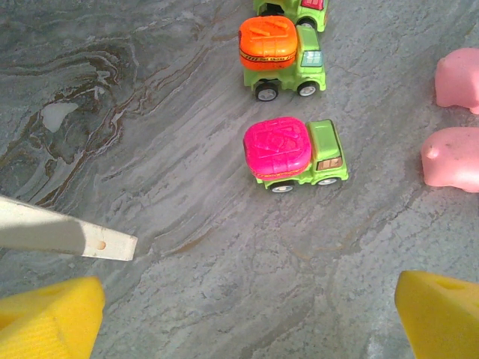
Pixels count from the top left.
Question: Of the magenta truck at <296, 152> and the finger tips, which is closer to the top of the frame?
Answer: the magenta truck at <296, 152>

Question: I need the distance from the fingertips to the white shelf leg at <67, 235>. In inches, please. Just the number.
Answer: 2.3

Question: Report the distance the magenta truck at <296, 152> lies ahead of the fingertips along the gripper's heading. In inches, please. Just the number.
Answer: 2.0

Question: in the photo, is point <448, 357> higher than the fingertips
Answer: no

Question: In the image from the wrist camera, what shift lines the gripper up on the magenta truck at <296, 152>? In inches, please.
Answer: right: 0.8, up: 1.1

